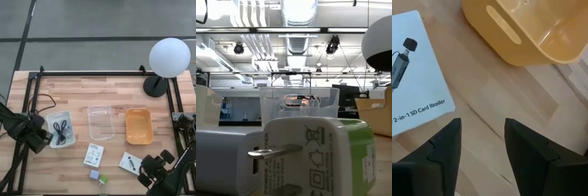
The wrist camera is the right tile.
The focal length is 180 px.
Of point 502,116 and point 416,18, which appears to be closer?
point 416,18

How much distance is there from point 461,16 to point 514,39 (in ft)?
0.27

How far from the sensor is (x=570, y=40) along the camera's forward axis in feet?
0.72

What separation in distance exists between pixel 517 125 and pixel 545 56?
95 mm

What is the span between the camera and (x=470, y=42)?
0.22 metres

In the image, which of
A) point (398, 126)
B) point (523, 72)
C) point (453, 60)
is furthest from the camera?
point (523, 72)

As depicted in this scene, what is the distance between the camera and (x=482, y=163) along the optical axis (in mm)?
218

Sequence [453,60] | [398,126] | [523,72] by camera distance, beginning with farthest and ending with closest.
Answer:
[523,72] → [453,60] → [398,126]

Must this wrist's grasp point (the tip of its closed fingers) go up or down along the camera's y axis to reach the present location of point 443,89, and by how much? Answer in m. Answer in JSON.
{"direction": "up", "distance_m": 0.028}

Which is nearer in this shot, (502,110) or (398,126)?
(398,126)

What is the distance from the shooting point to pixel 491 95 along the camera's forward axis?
0.23 metres

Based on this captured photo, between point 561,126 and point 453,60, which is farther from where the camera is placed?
point 561,126

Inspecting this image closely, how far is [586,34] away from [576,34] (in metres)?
0.02

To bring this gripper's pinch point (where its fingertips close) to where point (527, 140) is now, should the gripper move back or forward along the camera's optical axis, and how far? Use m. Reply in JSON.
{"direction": "back", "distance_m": 0.031}

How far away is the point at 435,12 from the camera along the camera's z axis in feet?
0.67

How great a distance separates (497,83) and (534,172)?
0.17 m

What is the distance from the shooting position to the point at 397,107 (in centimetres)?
16.9

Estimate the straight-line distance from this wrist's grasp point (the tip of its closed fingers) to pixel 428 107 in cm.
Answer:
9.7

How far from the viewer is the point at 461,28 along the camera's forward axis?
8.55 inches

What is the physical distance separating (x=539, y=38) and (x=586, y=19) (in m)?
0.06

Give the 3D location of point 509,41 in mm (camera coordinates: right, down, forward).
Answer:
(20, -59, 188)

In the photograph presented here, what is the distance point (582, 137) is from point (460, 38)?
0.758 feet

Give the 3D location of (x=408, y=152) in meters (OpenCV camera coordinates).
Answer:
(-0.089, 0.060, 0.184)

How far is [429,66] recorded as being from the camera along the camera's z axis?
0.19 m

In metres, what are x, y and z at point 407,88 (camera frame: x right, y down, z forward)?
(-0.085, -0.010, 0.175)

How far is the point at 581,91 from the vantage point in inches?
11.35

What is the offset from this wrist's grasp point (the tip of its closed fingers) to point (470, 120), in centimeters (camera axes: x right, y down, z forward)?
(-2.2, 0.9, 10.6)
